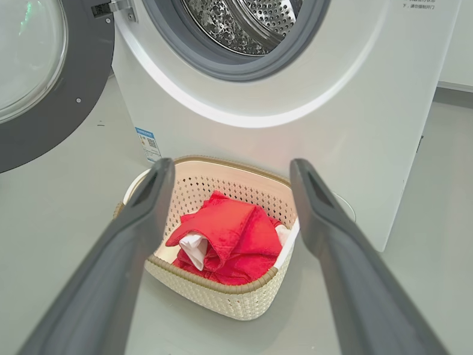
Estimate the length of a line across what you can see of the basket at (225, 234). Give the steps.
Physical size ≈ 24.1 cm
Opposite edges: (204, 307), (245, 165)
Size in the image = √((245 - 204)² + (307 - 165)²) = 148 px
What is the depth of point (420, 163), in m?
0.684
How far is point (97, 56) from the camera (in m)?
0.487
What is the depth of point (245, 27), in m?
0.474
